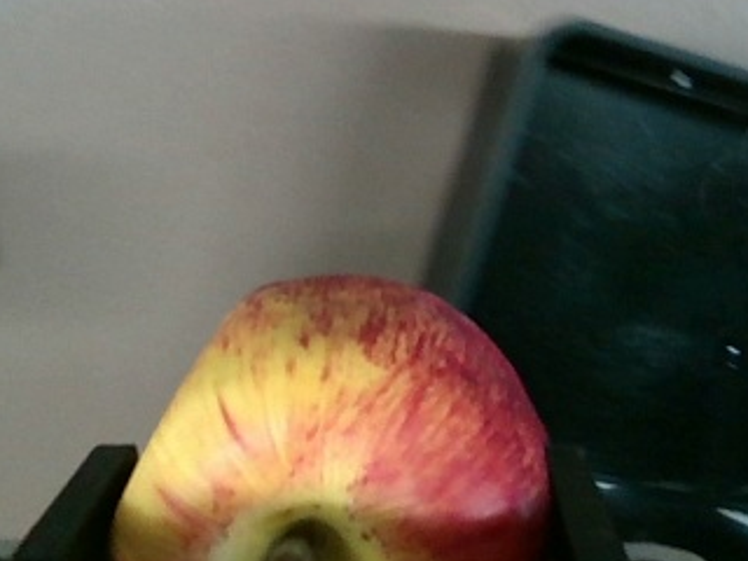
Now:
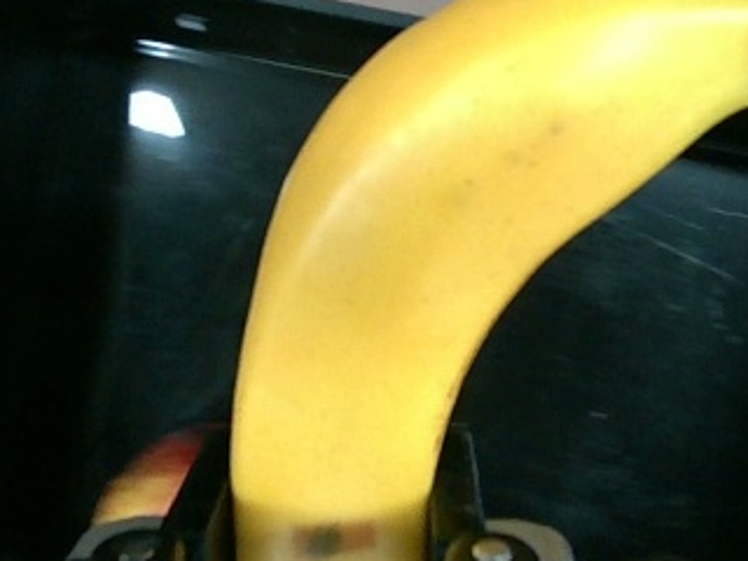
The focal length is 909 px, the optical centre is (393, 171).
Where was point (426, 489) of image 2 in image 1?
moved
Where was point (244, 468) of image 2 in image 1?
moved
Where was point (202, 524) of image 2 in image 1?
on the gripper
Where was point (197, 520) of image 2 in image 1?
on the gripper
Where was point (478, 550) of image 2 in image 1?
on the gripper
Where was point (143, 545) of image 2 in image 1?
on the gripper
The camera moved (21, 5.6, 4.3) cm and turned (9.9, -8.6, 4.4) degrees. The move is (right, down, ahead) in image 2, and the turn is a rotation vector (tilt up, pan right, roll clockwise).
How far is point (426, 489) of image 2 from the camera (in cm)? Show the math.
Match in image 1: it moved, so can't triangulate
Depth: about 13.6 cm
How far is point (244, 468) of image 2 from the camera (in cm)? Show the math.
Match in image 1: it moved, so can't triangulate
Depth: about 13.5 cm
